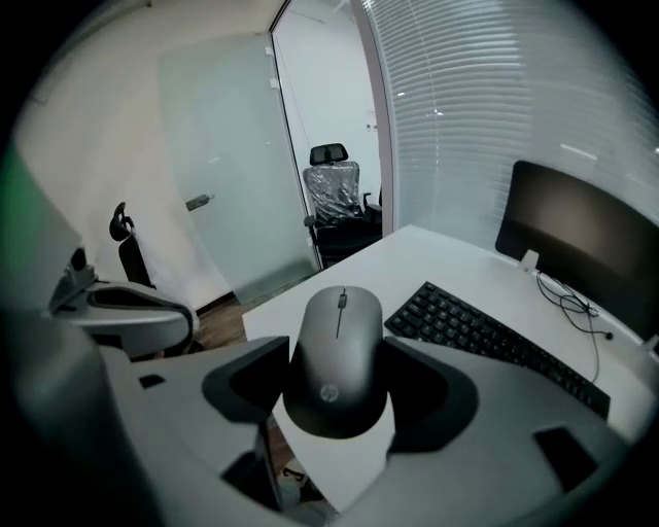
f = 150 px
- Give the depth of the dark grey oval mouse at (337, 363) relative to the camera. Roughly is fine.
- 0.08 m.
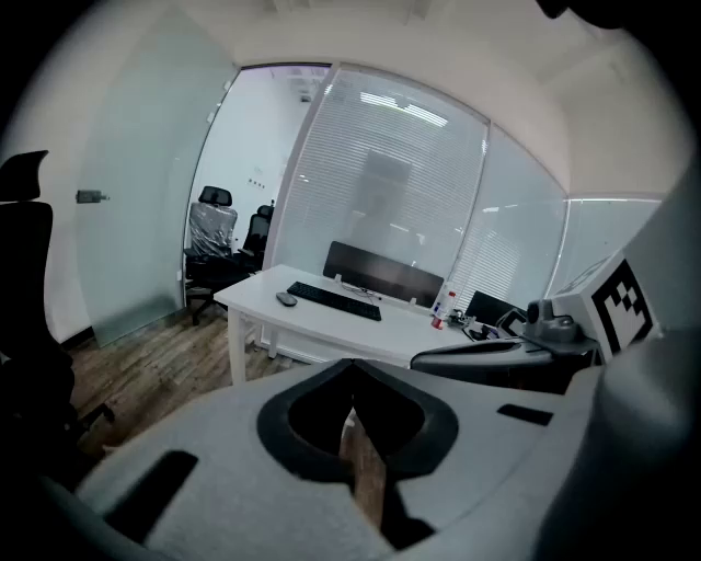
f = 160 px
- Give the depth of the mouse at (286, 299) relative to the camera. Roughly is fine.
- 0.61 m.
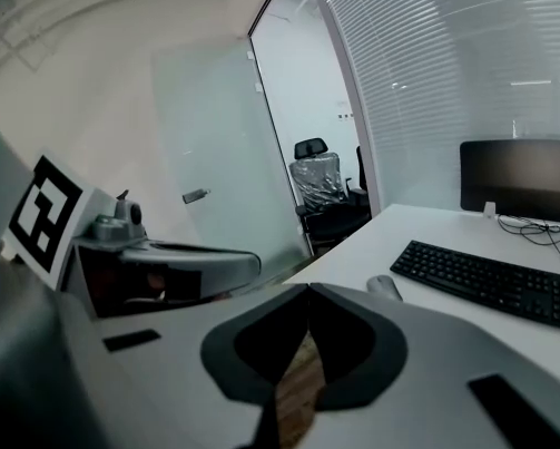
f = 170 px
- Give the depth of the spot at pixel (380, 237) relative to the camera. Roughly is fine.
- 0.48 m.
